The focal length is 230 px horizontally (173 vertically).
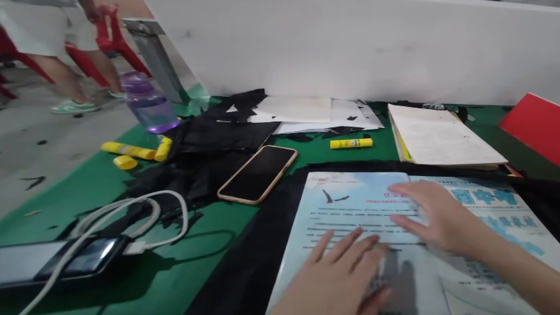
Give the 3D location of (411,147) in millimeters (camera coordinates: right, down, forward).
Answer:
(296, -23, 469)

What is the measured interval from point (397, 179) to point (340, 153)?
150mm

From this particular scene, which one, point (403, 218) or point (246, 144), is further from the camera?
point (246, 144)

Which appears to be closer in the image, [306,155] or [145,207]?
[145,207]

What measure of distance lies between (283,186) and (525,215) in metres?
0.428

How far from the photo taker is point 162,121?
634 mm

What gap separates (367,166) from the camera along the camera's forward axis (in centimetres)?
44.3

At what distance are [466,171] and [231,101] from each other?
2.261 feet

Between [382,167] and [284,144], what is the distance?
236mm

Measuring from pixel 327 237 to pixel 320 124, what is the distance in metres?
0.369

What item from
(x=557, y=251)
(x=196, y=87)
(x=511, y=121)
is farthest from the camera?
(x=196, y=87)

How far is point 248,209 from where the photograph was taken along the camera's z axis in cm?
43.1

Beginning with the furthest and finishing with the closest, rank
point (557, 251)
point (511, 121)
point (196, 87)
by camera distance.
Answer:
point (196, 87)
point (511, 121)
point (557, 251)

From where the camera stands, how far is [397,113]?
582mm

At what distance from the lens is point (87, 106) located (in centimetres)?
224.9

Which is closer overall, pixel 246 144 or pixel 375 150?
pixel 375 150

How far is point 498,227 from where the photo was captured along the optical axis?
1.013ft

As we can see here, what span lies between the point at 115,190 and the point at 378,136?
0.523m

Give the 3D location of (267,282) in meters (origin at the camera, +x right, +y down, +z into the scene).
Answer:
(-0.007, 0.199, 0.339)

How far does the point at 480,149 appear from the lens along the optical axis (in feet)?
1.393

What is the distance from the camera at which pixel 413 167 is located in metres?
0.424

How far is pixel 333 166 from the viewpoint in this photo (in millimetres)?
463

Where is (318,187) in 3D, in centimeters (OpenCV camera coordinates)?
(7.2, 7.2, 43.6)
